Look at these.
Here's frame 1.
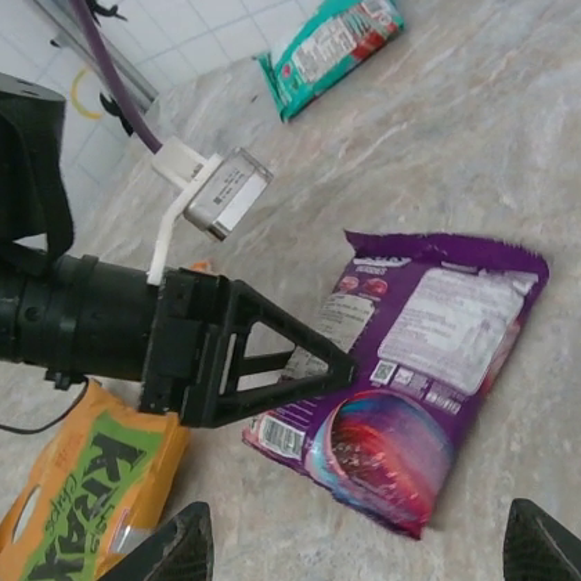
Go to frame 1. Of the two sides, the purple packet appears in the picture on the right.
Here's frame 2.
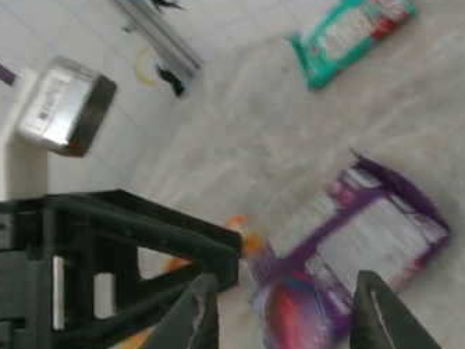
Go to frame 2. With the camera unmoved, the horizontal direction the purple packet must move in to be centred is left.
